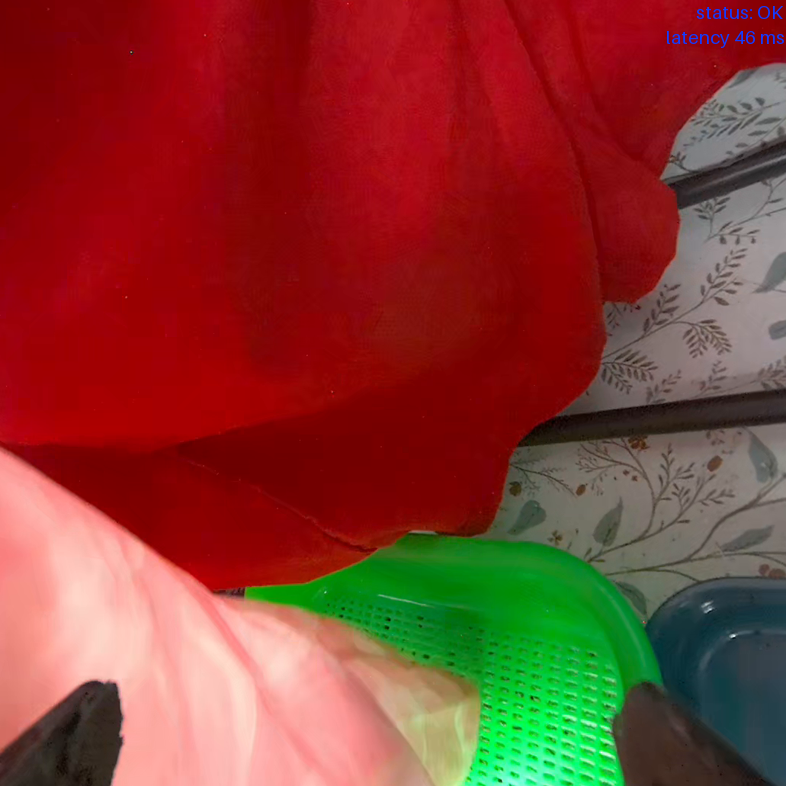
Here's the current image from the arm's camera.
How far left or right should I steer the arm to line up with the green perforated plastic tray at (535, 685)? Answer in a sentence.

The horizontal offset in the image from the tool tip to the green perforated plastic tray at (535, 685) is 10.9 centimetres right.

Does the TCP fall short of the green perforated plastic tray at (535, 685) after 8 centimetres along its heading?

Yes.

